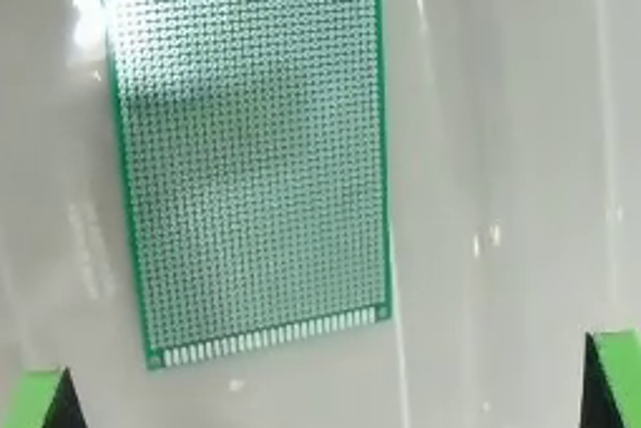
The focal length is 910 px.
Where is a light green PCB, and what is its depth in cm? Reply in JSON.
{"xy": [250, 159], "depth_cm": 26.7}
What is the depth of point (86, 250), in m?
0.256
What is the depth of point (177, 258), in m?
0.265
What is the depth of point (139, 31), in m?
0.248
